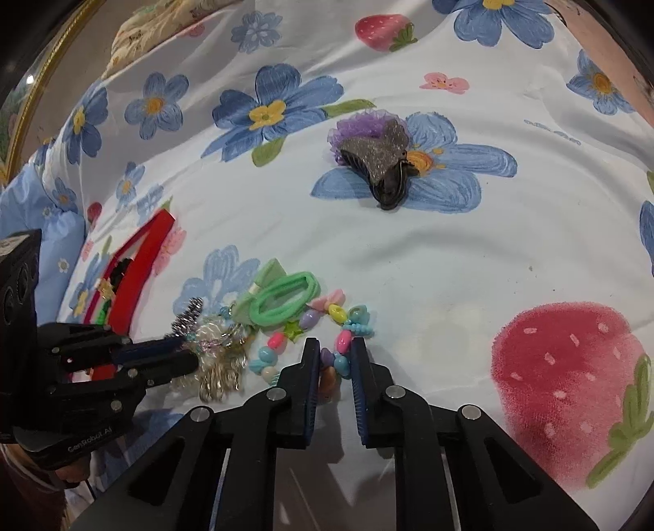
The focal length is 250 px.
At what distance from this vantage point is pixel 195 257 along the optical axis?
23.3cm

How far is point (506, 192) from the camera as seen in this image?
14.3 cm

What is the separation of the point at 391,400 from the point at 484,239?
112mm

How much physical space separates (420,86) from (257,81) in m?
0.314

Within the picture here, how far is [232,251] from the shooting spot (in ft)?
0.691

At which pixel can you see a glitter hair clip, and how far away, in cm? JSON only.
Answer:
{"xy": [377, 163], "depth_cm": 16.7}

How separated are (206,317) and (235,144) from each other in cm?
32.7

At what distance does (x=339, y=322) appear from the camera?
135 millimetres

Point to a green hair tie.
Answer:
(282, 300)

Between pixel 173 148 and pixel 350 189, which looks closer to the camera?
pixel 350 189

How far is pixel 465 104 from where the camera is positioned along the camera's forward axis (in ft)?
0.781

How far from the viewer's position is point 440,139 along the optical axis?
206 mm

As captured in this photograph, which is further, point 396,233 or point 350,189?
point 350,189

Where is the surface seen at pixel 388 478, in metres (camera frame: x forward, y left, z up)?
(0.079, -0.023, -0.082)

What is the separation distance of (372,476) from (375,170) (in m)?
0.181

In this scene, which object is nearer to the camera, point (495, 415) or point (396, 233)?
point (495, 415)

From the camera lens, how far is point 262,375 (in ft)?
0.432

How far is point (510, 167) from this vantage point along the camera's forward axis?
155 mm

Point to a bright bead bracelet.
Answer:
(285,347)

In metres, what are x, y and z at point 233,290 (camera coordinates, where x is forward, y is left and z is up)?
(0.186, 0.077, -0.008)
